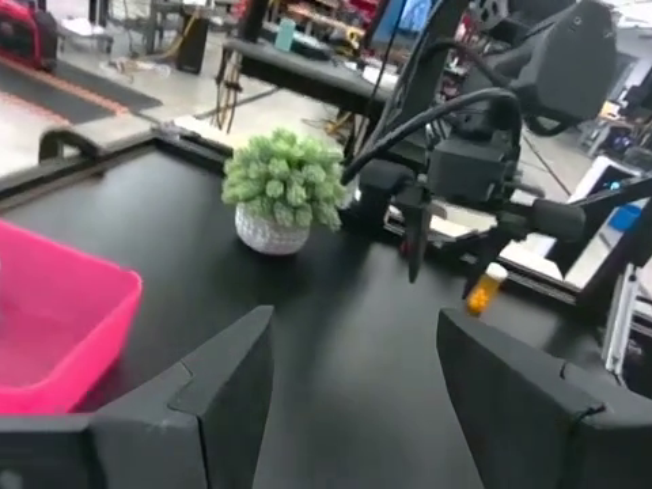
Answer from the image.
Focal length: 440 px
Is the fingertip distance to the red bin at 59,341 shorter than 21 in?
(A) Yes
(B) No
A
